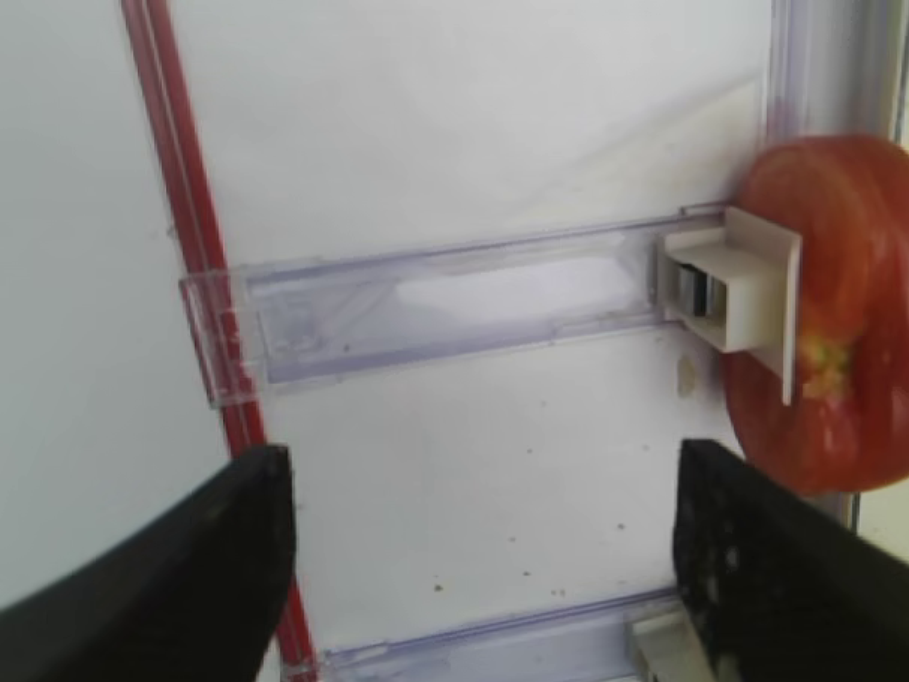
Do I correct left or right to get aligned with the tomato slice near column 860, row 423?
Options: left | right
right
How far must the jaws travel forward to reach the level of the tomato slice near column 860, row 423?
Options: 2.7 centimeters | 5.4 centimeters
5.4 centimeters
